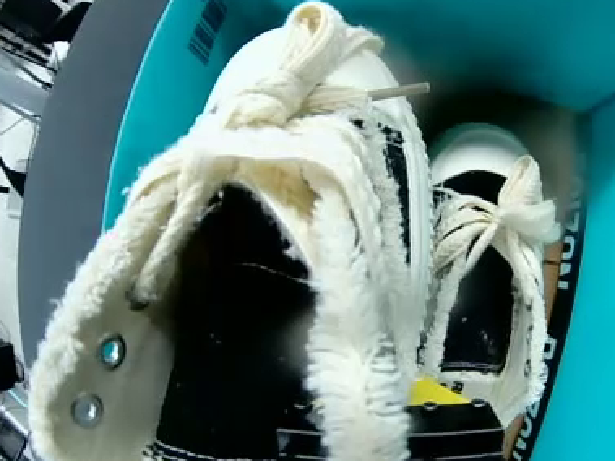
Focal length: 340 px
depth to the spot at [536, 0] (millimeters) = 122
the spot at [184, 96] camera range (millimeters) = 156
the spot at [500, 357] z distance from camera (millimeters) = 160
front-most of the spot at [132, 96], the spot at [487, 291] = spot at [132, 96]
